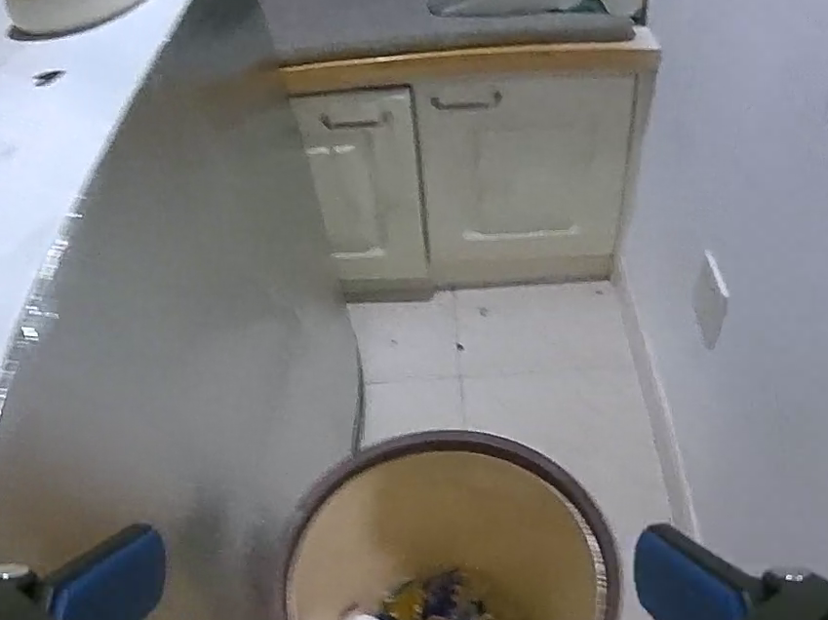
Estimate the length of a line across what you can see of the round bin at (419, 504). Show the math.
Actual span ≈ 24.3 cm
Opposite edges: (282, 581), (618, 573)
Span in pixels = √((618 − 282)² + (581 − 573)²) = 336 px
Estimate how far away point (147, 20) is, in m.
0.605
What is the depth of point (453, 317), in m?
1.341
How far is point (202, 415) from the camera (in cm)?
57.7
